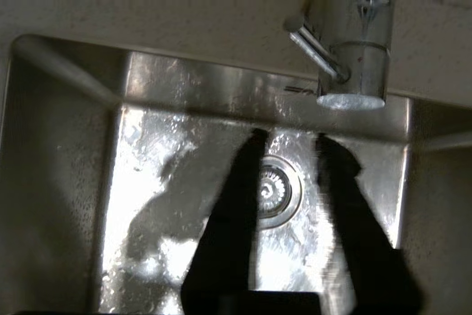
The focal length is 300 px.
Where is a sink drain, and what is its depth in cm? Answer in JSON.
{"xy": [279, 184], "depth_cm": 47.0}
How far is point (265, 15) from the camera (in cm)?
25.6
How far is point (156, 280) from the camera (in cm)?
45.3
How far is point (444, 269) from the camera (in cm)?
37.8
